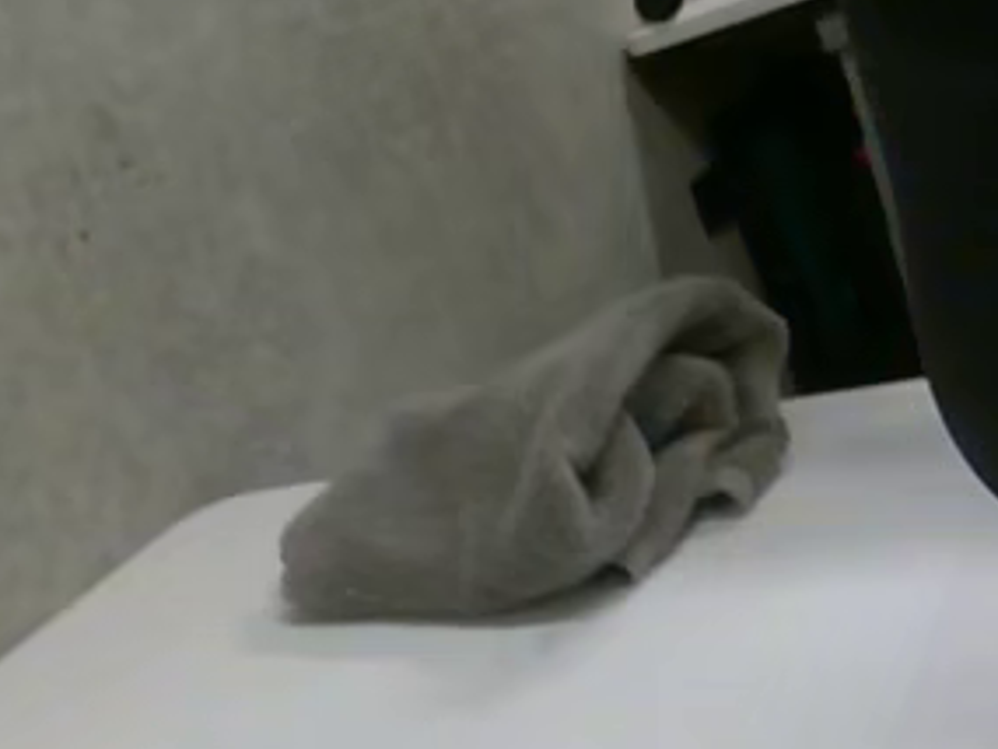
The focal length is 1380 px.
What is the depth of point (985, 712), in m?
0.417
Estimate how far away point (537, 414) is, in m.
0.581
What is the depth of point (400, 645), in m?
0.616
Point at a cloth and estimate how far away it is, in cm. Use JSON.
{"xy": [544, 477], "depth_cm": 55.4}
